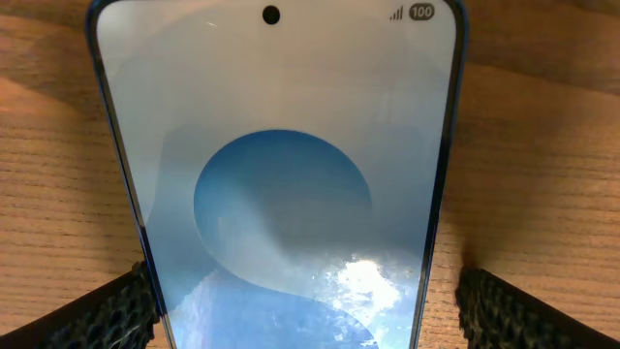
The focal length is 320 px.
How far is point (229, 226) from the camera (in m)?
0.08
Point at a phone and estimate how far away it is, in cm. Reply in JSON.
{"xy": [281, 98], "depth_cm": 6.7}
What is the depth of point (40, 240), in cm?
9.1
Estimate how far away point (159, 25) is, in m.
0.06
